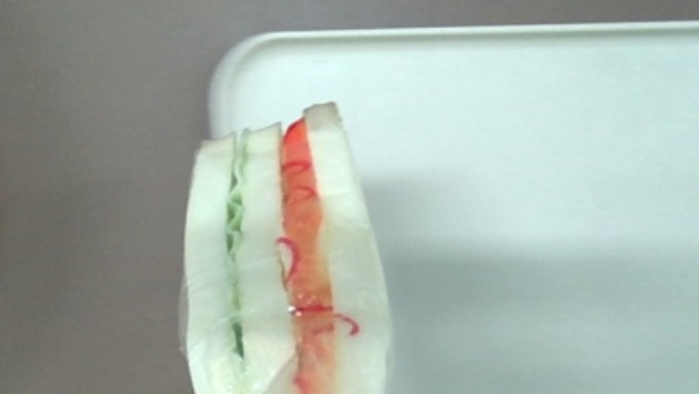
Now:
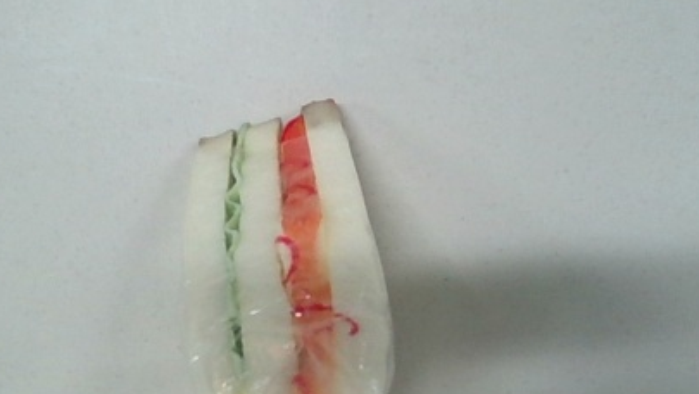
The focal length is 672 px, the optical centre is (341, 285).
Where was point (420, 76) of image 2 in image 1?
[660, 172]
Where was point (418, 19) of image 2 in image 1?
[665, 137]
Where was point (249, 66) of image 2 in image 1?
[554, 154]
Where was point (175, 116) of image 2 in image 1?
[501, 180]
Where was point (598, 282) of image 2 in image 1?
out of view
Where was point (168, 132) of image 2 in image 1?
[495, 189]
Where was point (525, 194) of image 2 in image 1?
out of view
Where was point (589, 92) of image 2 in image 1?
out of view
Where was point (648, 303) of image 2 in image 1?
out of view
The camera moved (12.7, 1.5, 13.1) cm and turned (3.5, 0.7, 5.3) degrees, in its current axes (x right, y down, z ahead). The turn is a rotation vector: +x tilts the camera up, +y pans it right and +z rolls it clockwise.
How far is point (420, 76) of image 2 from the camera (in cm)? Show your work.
In image 1: (660, 172)
Lens distortion: small
Corrected for the turn = (660, 172) rotated by (-3.5, -0.7, -5.3) degrees = (637, 186)
Disparity in x = 637 − 420 = 217 px
Pixels from centre = 637 − 341 = 296 px
Depth = (focal length × move right − pixels from centre × move ahead) / disparity = (672 × 12.7 − 296 × 13.1) / 217 = (8534.4 − 3877.6) / 217 = 4656.8 / 217 = 21.5 cm
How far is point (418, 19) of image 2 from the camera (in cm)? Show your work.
In image 1: (665, 137)
Lens distortion: small
Corrected for the turn = (665, 137) rotated by (-3.5, -0.7, -5.3) degrees = (638, 152)
Disparity in x = 638 − 418 = 220 px
Pixels from centre = 638 − 341 = 297 px
Depth = (focal length × move right − pixels from centre × move ahead) / disparity = (672 × 12.7 − 297 × 13.1) / 220 = (8534.4 − 3890.7) / 220 = 4643.7 / 220 = 21.1 cm
